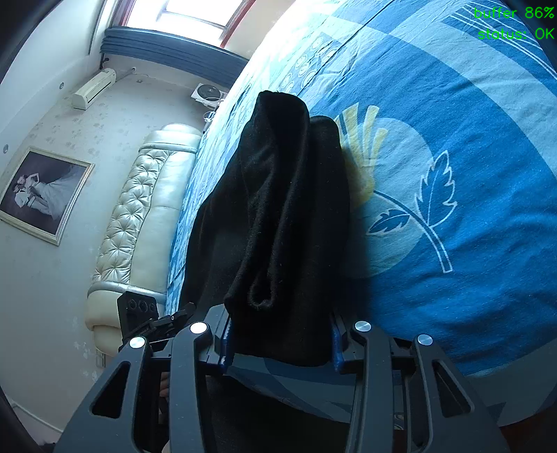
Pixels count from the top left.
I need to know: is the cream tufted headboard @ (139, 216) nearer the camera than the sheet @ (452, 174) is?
no
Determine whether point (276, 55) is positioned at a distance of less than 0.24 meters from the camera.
no
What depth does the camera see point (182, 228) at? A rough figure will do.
1.14 meters
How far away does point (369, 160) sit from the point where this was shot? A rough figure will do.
0.12 meters
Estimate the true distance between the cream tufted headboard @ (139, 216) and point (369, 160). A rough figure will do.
1.55 meters
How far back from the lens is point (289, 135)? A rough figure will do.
0.12 meters
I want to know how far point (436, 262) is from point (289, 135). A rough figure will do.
0.11 meters
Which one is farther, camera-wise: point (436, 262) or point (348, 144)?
point (348, 144)
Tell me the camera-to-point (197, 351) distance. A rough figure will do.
0.07 meters
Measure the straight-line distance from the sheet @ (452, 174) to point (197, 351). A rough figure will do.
0.13 meters
